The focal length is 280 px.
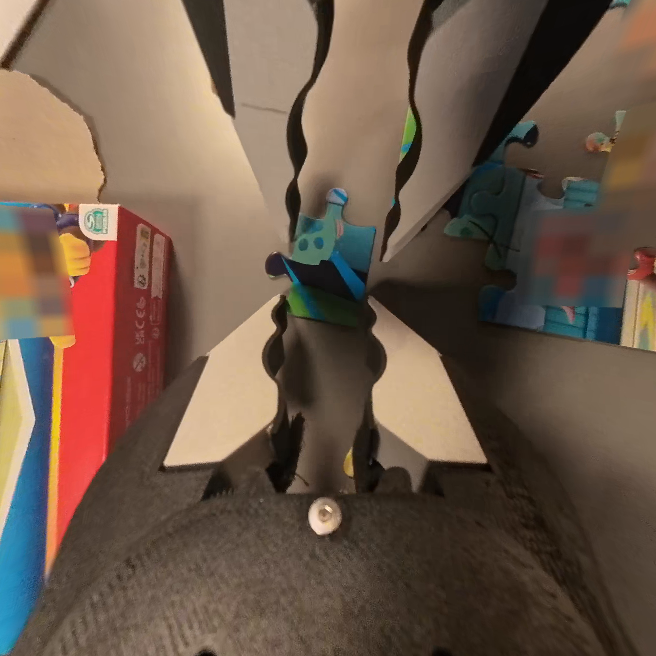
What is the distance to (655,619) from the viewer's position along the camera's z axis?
148mm

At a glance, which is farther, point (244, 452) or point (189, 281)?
point (189, 281)

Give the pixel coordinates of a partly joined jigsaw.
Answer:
(515, 248)

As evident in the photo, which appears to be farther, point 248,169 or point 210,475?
point 248,169

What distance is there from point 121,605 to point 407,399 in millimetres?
68

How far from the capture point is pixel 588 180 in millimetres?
157

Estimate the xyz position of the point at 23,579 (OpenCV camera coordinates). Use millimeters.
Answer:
(-119, 99, 108)

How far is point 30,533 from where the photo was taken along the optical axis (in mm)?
108

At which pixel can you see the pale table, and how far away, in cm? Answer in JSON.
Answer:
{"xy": [213, 177], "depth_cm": 15.5}

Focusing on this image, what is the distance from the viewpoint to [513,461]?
0.063 meters

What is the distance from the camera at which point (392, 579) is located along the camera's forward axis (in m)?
0.043

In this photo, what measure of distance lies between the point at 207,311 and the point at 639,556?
0.272 metres

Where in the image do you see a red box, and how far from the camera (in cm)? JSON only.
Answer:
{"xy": [117, 319], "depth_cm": 11.5}

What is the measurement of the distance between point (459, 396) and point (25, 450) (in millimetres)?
164

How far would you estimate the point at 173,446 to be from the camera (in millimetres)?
65

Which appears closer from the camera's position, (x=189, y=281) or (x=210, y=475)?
(x=210, y=475)

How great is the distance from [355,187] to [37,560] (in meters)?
0.220

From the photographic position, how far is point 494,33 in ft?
0.216

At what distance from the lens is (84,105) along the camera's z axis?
15.5cm

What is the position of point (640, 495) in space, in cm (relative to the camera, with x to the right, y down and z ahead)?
(17.2, 9.2, 15.1)
